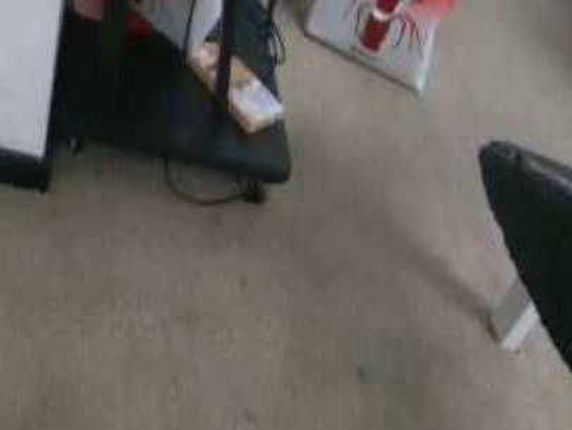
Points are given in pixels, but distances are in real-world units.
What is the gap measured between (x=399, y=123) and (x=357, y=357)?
559 mm

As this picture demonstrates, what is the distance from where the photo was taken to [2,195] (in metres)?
0.998

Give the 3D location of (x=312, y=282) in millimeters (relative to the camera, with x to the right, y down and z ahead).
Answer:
(37, 82, 1158)

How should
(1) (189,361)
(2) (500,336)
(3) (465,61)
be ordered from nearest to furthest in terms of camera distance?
(1) (189,361), (2) (500,336), (3) (465,61)

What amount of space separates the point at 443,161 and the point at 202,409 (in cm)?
78.0

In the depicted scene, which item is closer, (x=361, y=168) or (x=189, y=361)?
(x=189, y=361)

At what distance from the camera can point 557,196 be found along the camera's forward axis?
106mm

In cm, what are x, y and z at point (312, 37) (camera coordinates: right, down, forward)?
(5.8, -31.3, 163.7)

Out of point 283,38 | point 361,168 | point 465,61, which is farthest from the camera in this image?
point 465,61

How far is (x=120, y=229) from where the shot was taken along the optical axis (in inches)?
41.71

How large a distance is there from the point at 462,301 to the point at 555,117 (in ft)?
2.347

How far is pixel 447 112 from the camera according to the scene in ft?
5.438

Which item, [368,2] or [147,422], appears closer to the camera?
[147,422]

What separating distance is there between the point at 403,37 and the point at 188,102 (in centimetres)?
59.7

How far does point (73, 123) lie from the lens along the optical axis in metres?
1.058

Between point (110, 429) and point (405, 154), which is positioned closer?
point (110, 429)

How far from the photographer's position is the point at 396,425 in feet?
3.469

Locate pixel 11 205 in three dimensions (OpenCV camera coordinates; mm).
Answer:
(-418, -8, 995)

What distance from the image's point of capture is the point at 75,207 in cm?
104.3

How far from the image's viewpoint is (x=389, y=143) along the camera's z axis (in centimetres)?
148.9

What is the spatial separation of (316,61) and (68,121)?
0.680 metres

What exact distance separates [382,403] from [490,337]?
27.2cm

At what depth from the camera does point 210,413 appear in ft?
3.074
